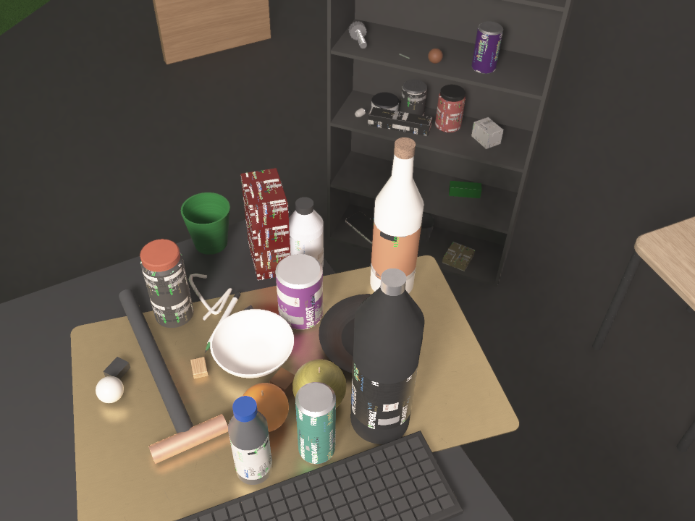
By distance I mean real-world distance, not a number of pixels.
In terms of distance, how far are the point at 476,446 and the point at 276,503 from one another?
1.148 metres

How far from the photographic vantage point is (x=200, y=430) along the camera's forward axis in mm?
1021

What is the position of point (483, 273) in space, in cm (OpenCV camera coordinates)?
(46.2, 4.5, 243.3)

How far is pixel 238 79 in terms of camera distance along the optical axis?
10.621ft

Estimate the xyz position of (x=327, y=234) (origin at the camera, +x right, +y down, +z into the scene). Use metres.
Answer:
(-0.070, -0.093, 2.531)

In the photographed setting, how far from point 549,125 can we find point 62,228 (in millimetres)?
1983

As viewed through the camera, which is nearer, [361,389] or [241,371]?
[361,389]

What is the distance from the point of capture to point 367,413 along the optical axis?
3.255 ft

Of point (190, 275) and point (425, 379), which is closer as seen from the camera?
point (425, 379)

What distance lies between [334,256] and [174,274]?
4.643 feet

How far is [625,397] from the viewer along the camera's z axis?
2.117 meters

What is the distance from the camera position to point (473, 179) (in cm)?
237.9

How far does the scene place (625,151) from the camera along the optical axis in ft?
9.613

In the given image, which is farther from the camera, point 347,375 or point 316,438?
point 347,375

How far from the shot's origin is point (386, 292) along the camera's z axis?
2.775ft

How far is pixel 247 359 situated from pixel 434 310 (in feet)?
1.060

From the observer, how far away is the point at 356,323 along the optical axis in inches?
35.20

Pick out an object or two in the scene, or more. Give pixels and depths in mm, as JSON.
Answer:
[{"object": "can", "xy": [300, 291], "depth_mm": 1108}, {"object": "block", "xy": [117, 368], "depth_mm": 1105}]
